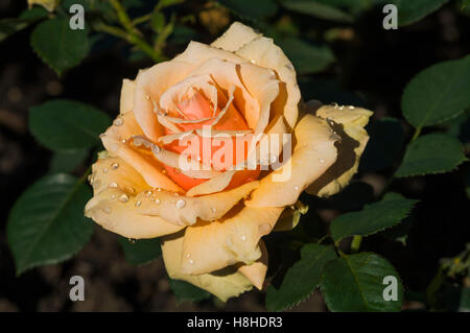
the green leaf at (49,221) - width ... 3.5 cm.
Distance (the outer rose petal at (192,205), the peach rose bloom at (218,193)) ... 1.1 cm.
